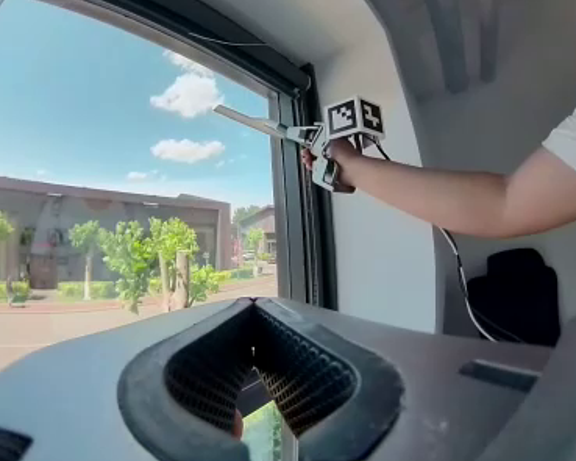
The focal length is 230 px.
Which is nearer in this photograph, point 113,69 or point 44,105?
point 44,105

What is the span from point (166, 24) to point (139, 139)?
249mm

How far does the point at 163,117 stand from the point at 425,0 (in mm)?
1050

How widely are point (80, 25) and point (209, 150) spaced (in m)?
0.39

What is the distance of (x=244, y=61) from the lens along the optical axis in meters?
0.48

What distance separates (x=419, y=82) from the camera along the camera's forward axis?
117.9 cm

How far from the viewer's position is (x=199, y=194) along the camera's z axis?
19.43 inches

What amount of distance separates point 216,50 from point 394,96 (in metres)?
0.47

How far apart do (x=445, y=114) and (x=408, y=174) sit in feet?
4.63

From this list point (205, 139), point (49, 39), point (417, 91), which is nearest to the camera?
point (49, 39)

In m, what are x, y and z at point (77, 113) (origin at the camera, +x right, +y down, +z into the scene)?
(-0.357, -0.187, 0.272)

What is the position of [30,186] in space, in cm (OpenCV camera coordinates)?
(-39.0, -4.6, 23.2)

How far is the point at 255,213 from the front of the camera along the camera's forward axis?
2.076 ft

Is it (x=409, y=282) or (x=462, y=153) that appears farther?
(x=462, y=153)

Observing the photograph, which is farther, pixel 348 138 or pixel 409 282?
pixel 409 282

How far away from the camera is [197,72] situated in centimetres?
45.4

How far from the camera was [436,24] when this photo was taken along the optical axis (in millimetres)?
719

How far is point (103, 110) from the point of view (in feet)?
1.01

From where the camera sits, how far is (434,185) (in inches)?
13.69

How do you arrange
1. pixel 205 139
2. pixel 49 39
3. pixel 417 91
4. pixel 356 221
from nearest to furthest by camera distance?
1. pixel 49 39
2. pixel 205 139
3. pixel 356 221
4. pixel 417 91

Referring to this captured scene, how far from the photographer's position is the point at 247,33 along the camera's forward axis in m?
0.45

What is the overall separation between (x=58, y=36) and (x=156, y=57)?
20.7 cm

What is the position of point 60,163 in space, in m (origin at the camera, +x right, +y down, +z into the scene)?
(-0.365, -0.092, 0.265)
